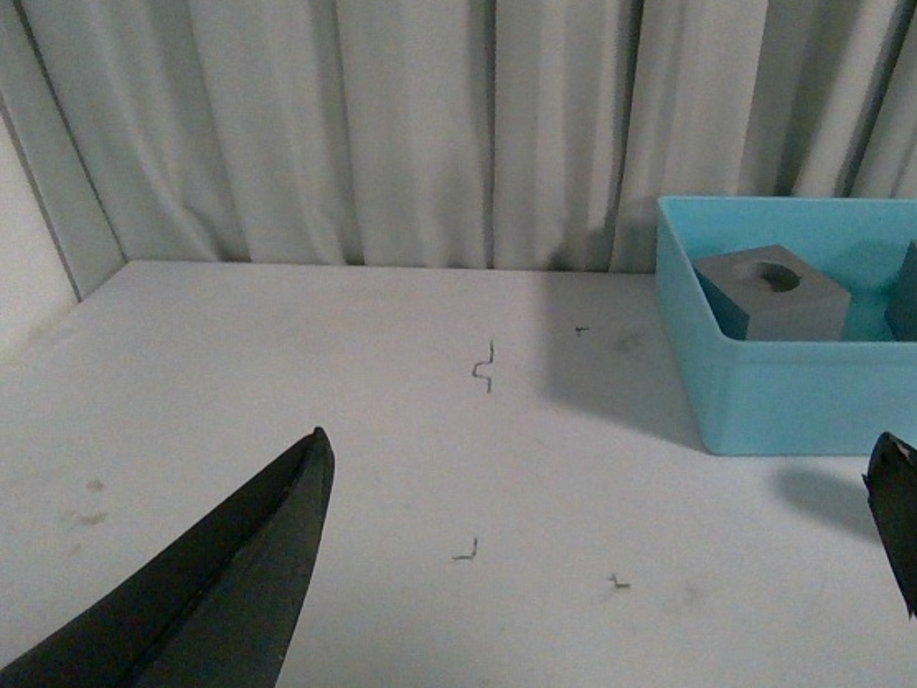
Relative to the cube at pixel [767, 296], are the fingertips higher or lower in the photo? lower
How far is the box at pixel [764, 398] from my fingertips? approximately 361 millimetres
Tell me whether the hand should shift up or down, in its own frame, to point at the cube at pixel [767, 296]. down
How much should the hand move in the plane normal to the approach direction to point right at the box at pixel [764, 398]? right 147 millimetres / down 200 millimetres
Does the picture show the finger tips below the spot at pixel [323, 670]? no
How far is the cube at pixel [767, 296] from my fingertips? approximately 421 millimetres
